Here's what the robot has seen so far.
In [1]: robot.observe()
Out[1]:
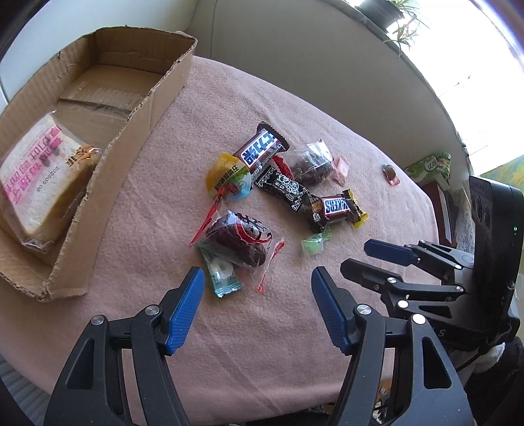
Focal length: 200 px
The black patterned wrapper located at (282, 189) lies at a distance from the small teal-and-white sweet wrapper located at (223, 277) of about 10 cm.
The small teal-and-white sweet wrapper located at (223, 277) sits 15 cm from the camera.
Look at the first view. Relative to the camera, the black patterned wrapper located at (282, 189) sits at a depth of 19 cm.
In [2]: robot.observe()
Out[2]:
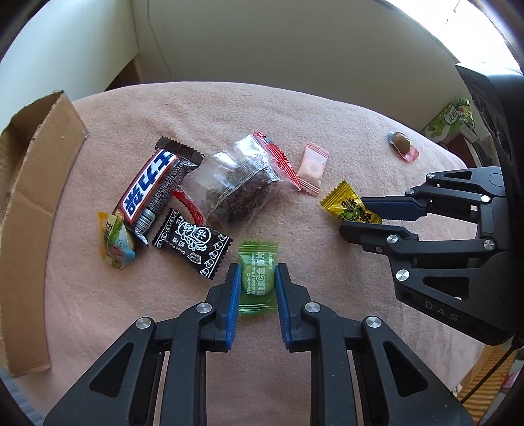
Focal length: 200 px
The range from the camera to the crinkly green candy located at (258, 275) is 11 cm.
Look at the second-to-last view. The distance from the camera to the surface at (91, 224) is 9 cm.
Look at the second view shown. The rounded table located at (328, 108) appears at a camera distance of 19 cm.
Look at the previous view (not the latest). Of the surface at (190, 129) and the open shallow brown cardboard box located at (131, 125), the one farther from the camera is the surface at (190, 129).
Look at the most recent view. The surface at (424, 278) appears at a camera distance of 7 cm.
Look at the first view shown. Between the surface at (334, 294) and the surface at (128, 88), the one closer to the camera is the surface at (334, 294).
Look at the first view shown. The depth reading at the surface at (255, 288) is 16 cm.
